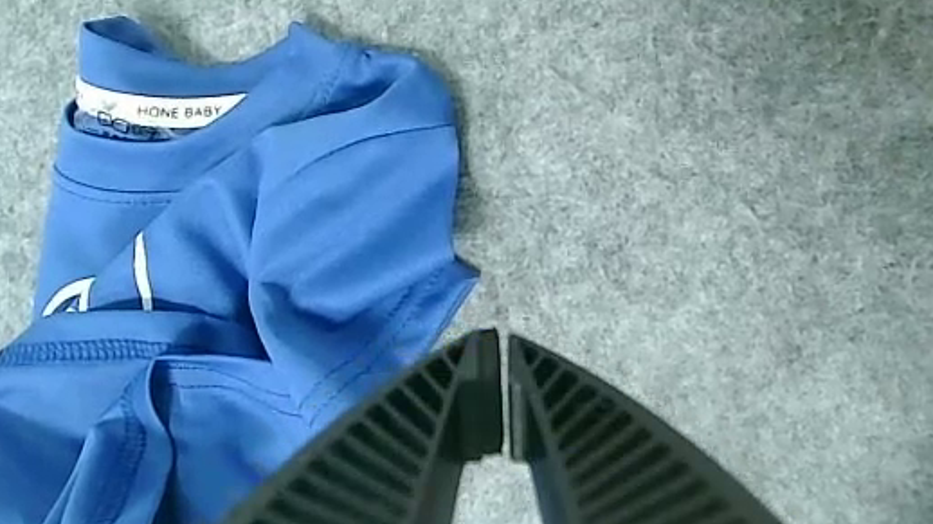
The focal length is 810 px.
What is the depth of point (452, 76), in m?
0.277
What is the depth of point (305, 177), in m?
0.254
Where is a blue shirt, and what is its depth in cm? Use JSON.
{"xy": [249, 265], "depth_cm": 25.8}
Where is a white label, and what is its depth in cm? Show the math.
Position in the image: (152, 112)
Endpoints: (76, 98), (223, 113)
Size in the image = √((223 − 76)² + (113 − 98)²) = 148 px
Real size ≈ 4.9 cm
Distance = focal length × real size / size in the image = 810 × 4.9 / 148 = 26.8 cm
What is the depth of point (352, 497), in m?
0.094
